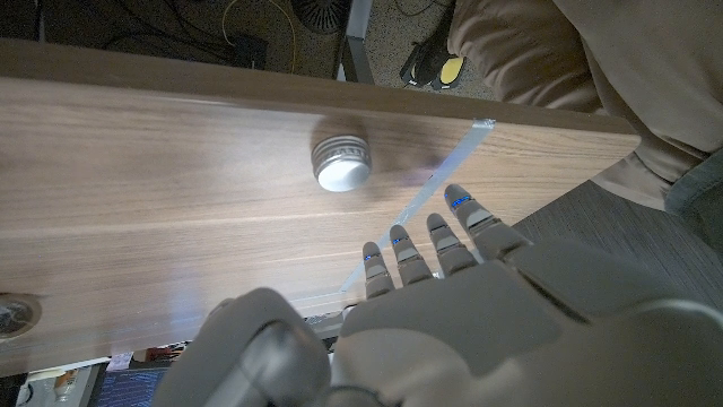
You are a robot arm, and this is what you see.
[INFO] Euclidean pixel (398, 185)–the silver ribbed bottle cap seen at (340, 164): 7.9 cm
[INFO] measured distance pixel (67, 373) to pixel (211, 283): 155.8 cm
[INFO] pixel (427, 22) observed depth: 100.6 cm
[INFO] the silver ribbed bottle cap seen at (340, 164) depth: 15.2 cm
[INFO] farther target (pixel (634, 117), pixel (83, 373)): pixel (83, 373)
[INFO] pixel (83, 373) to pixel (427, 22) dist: 223.0 cm
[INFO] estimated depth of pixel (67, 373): 116.0 cm
